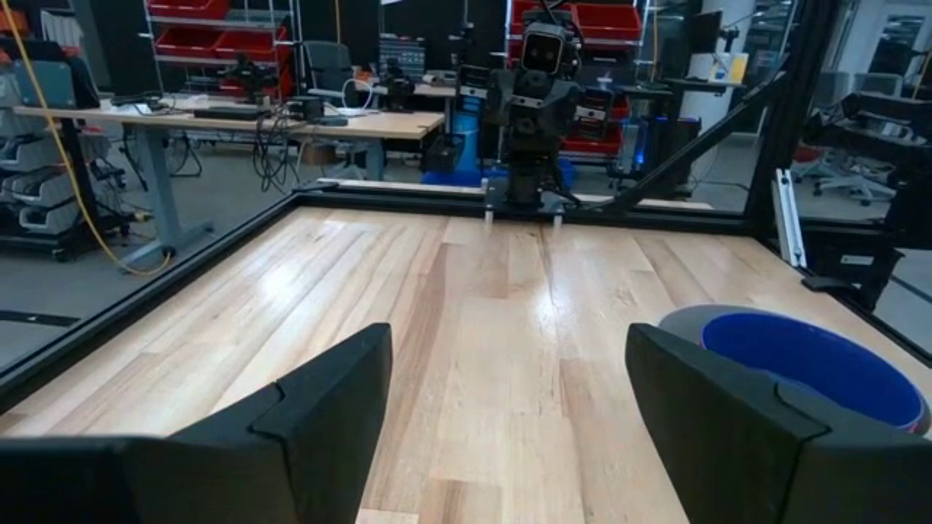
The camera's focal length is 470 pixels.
Input: The gripper needs to line up with the blue bowl at x=781, y=347; what side-to-side move does that take?
Output: 0.225m right
Input: After going 0.09m forward, am I still short of the blue bowl at x=781, y=347?
Output: Yes
